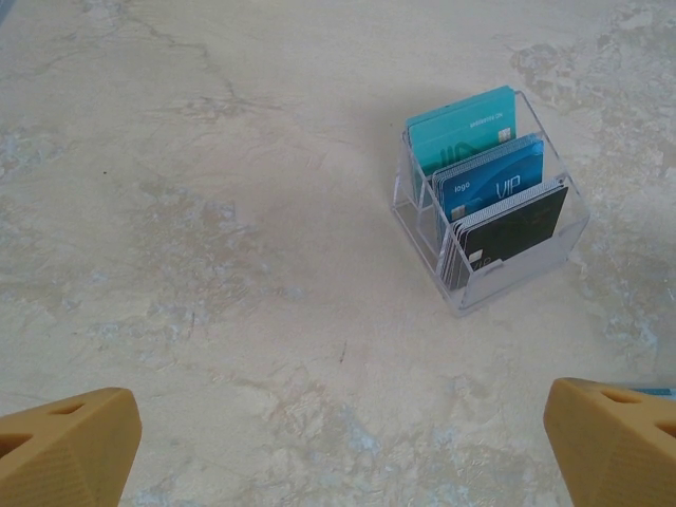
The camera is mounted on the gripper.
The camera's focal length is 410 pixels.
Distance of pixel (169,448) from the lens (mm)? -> 239 mm
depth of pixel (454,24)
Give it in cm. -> 40.2 cm
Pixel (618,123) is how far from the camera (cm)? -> 37.5 cm
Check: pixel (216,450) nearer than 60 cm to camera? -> Yes
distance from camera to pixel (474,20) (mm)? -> 408 mm
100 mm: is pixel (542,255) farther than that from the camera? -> Yes
